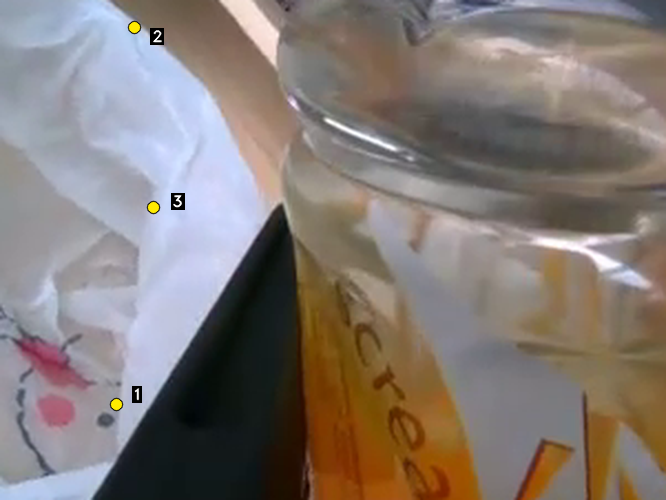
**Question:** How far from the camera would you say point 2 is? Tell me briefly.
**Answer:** I'd say 415 millimeters.

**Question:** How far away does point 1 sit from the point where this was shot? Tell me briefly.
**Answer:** Depth: 396 millimeters.

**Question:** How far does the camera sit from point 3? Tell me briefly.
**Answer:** That's 415 millimeters.

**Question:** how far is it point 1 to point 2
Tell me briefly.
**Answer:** It's about 203 millimeters.

